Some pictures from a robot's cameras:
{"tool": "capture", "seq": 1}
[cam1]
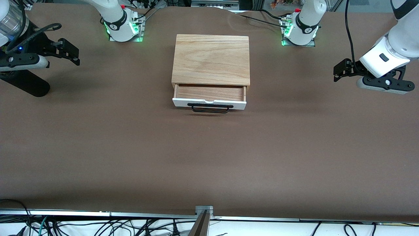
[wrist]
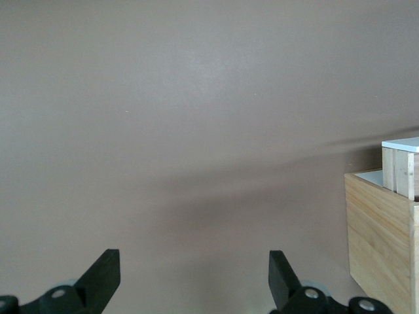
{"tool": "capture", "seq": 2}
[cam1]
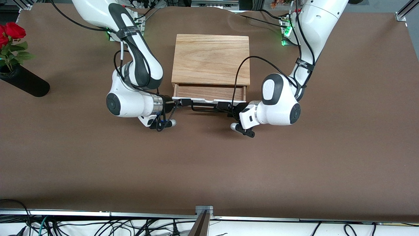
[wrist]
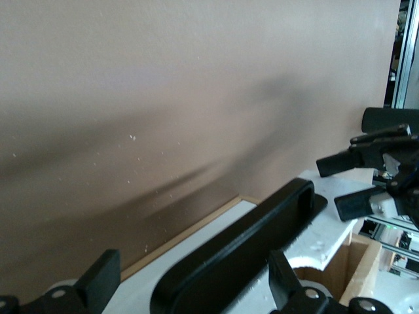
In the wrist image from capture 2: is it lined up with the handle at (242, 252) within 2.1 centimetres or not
no
